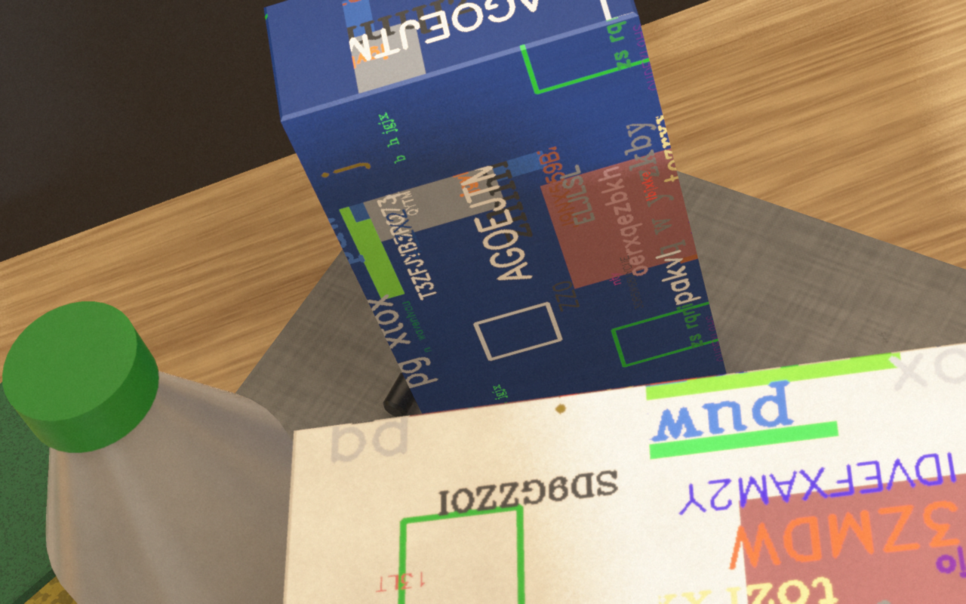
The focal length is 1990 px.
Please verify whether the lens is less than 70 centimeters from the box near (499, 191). Yes
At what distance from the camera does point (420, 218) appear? 50.5 centimeters
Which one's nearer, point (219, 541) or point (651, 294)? Point (219, 541)
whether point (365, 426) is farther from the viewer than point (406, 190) No
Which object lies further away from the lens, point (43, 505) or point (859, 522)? Point (43, 505)
